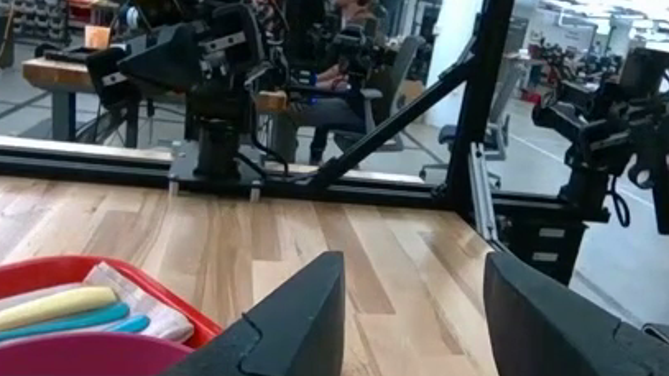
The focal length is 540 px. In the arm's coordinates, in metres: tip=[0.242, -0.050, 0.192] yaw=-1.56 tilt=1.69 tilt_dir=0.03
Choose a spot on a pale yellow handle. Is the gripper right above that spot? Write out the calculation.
Pale yellow handle: pixel (64, 304)
Spot straight below the gripper: below the picture
Gap right in the picture ≈ -0.225 m
Gap up in the picture ≈ 0.268 m
Picture right, in the arm's axes = (cos(yaw), sin(yaw)) = (cos(-1.56), sin(-1.56)) = (0.011, -1.000)
Picture up, in the arm's axes = (-sin(yaw), cos(yaw)) = (1.000, 0.011)
Move = gap right · picture right + gap up · picture up = -0.225 · (0.011, -1.000) + 0.268 · (1.000, 0.011) = (0.266, 0.228) m
Goal = tip + move = (0.242, -0.050) + (0.266, 0.228) = (0.508, 0.178) m
Distance to move = √(0.266² + 0.228²) = 0.350 m
Lined up (within 0.02 m)? 0.350 ≥ 0.02, so no
